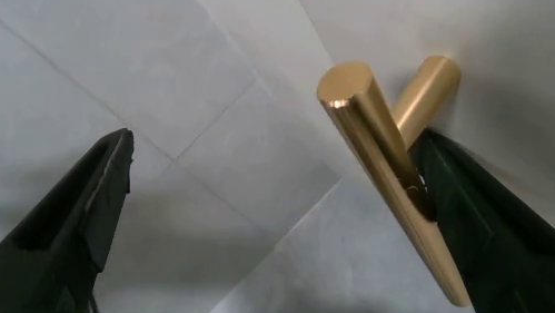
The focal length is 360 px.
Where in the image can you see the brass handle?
(379, 163)

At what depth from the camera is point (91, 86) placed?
0.501 m

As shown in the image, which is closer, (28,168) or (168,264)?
(28,168)

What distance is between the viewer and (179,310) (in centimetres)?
83.7

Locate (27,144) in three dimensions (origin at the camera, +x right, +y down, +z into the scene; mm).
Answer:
(-357, -17, 492)

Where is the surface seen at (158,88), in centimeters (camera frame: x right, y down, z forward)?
(-18.5, -10.5, 55.2)

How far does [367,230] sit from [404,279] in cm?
12.1

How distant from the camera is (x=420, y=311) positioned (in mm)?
660

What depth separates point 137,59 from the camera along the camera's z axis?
1.694ft

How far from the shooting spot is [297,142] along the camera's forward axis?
748 mm

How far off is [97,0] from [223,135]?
11.46 inches

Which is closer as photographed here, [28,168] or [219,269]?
[28,168]

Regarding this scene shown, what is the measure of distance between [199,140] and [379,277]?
0.432 meters

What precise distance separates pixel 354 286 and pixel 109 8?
2.141 ft

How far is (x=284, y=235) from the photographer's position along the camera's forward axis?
872 millimetres

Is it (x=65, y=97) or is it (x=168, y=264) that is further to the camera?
(x=168, y=264)

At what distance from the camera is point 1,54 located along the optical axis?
42.9 centimetres

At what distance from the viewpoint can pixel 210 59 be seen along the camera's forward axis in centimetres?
57.5
